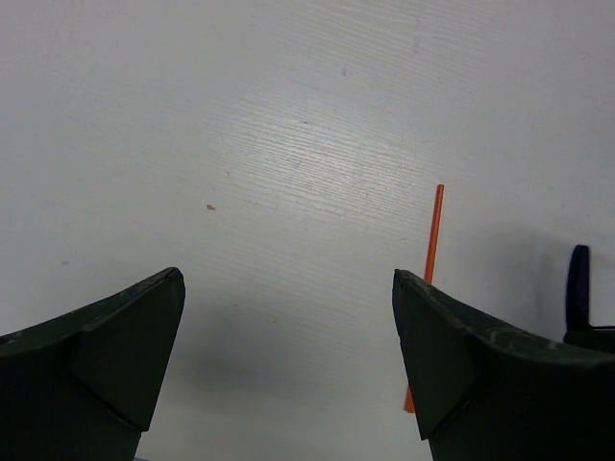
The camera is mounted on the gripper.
The separation between the fingertips and the orange chopstick at (430, 266) measures 195 mm.
